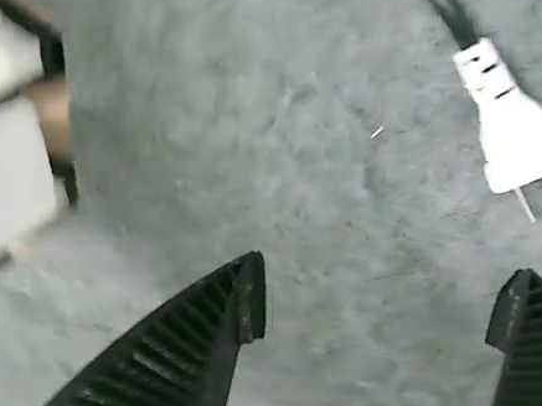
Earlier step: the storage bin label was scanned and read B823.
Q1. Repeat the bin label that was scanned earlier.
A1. The scanned bin label was B823.

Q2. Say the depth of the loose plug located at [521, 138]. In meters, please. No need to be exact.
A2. 0.14

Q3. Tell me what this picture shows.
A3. A white electrical plug on a dark cord lies on a mottled grey surface, with two ribbed black gripper fingers at the bottom and blurry white and brown items at the left edge.

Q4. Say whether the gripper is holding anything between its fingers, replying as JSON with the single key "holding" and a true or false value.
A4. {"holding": false}

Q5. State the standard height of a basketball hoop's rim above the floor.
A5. 10 feet (about 3.05 m)

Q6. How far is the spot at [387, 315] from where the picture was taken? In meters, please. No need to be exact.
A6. 0.20

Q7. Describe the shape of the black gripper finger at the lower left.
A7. Curved, tapering to a blunt tip

